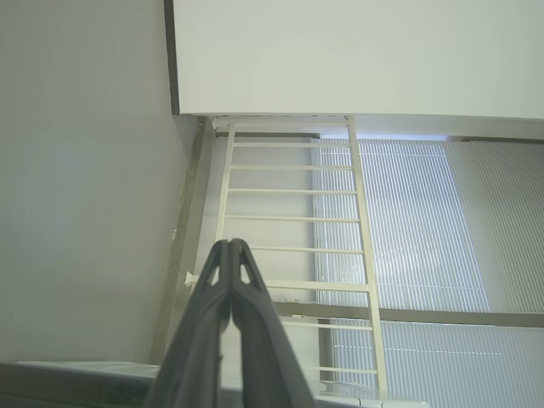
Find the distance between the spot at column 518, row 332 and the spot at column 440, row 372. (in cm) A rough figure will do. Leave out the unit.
35
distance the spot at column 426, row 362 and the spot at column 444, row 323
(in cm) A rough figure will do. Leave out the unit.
16
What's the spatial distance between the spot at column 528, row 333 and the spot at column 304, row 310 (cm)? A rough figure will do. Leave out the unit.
85
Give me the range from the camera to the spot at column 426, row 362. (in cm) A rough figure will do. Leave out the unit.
108
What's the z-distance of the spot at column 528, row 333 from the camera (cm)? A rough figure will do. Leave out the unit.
113
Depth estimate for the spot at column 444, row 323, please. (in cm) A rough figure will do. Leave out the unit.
113
